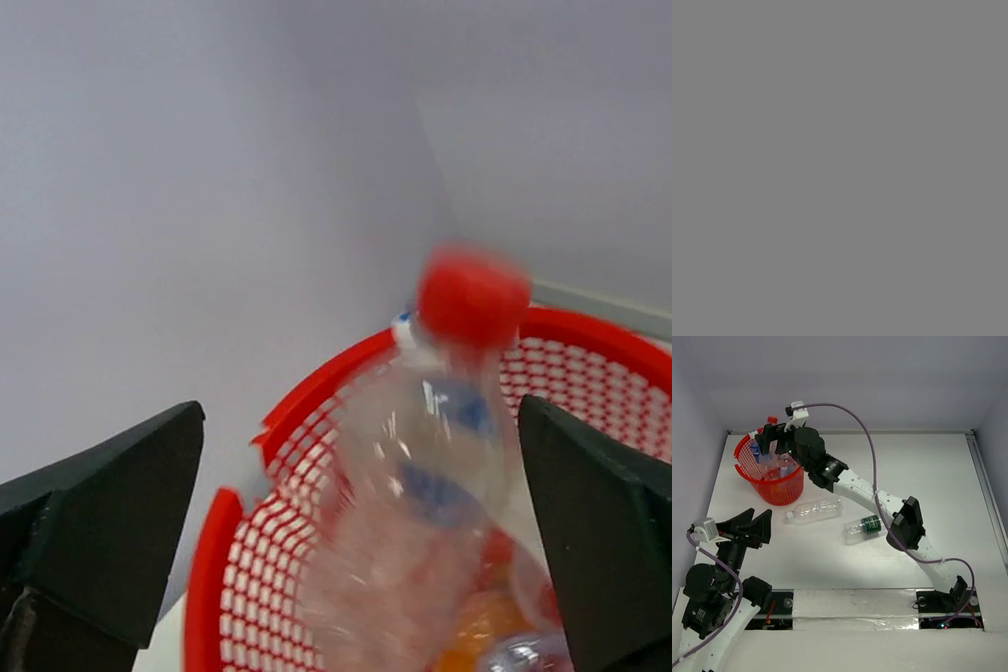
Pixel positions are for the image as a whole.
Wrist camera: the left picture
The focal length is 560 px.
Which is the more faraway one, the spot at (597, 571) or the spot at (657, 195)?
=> spot at (657, 195)
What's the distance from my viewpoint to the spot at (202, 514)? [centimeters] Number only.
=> 53.7
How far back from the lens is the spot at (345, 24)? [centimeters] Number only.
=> 47.4
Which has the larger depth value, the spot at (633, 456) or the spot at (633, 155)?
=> spot at (633, 155)
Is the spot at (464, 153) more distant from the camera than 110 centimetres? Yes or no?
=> no
